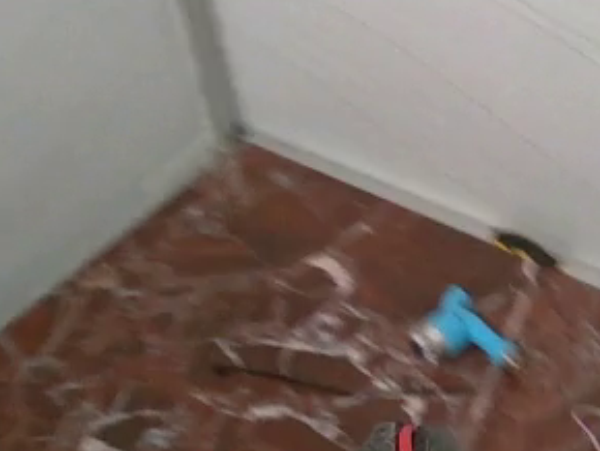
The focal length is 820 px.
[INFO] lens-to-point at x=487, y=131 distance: 799 mm
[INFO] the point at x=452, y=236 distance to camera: 859 mm
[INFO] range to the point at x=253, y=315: 816 mm
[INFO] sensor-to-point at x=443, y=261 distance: 834 mm
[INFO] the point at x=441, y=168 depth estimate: 878 mm
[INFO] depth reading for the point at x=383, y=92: 867 mm
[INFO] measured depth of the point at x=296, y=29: 901 mm
